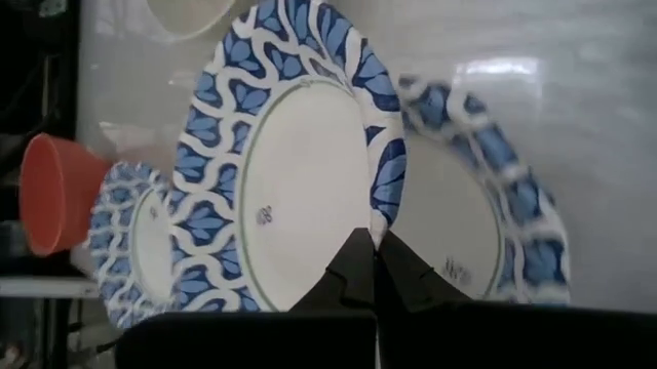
Operator: What's the distance from my viewpoint to the point at (418,80)? Report lengths in inches.
Robot: 9.0 inches
Operator: Compared with the point at (422,50), is the point at (15,233) closer to the camera? Yes or no?
Robot: no
Operator: Which lies at the greater depth: the point at (600,285) or the point at (8,332)?
Robot: the point at (8,332)
